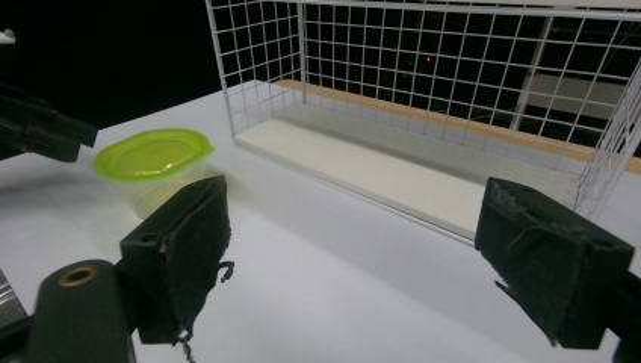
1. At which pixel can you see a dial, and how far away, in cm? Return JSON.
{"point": null, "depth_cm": null}
